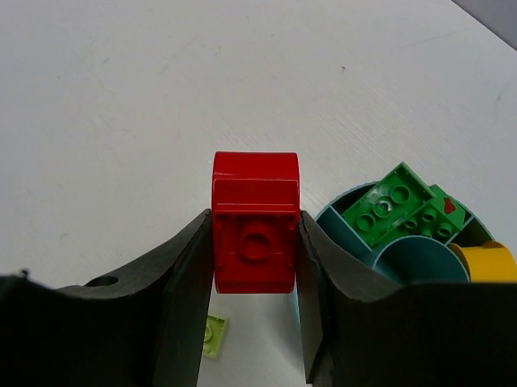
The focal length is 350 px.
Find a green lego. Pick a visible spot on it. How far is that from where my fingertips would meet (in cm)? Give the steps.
Where the fingertips would meet: pixel (256, 219), depth ≈ 14.9 cm
Green lego: pixel (215, 322), depth ≈ 28.9 cm
Ahead = object depth − fingertip depth = 28.9 − 14.9 = 14.0 cm
Right of the fingertips ≈ -3.9 cm
Down from the fingertips ≈ 10.2 cm
Total distance = √(ahead² + right² + down²) = √(14.0² + (-3.9)² + 10.2²) = 17.8 cm
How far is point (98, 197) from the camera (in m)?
0.337
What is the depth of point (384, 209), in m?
0.243
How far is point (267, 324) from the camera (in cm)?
30.8
